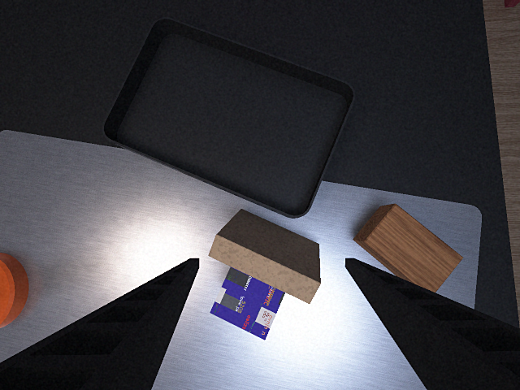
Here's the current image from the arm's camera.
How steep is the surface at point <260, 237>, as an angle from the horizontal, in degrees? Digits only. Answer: 68
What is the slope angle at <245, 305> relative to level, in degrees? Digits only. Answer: 0
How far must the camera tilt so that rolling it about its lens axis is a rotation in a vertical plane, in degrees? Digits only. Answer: 83
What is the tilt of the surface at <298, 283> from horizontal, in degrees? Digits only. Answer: 22
